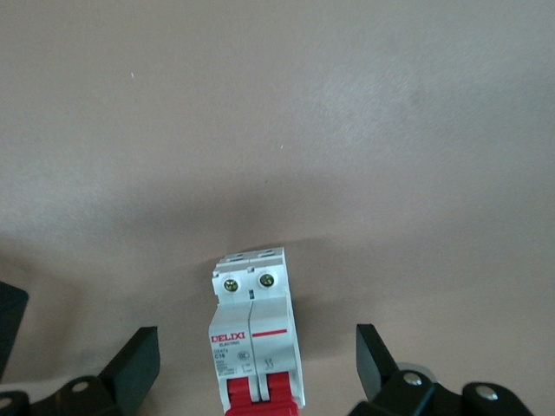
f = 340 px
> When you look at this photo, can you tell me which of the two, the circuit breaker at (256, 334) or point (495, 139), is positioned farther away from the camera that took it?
point (495, 139)
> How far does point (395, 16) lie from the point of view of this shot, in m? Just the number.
0.186
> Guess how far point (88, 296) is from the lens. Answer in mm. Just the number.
212
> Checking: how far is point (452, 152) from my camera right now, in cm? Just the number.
19.6
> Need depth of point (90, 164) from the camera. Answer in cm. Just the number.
20.0
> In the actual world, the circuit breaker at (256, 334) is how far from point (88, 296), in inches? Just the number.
5.1
